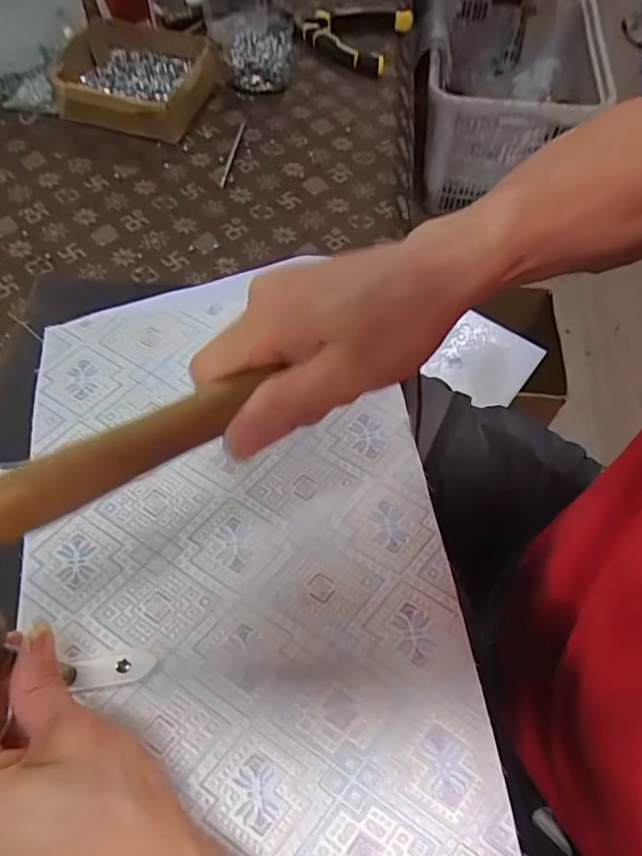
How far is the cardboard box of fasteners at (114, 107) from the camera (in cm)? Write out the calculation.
Edges: (56, 63), (211, 94)
True size: about 16.3 cm
Size in pixels = sqrt((211 - 56)^2 + (94 - 63)^2) = 158 px
Focal length: about 540 px
Depth = focal length * true size / size in pixels = 540 * 16.3 / 158 = 55.7 cm
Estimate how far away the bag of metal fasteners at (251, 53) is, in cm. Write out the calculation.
Edges: (209, 31), (292, 31)
True size: about 9.6 cm
Size in pixels = 292 - 209 = 83 px
Depth = focal length * true size / size in pixels = 540 * 9.6 / 83 = 62.5 cm
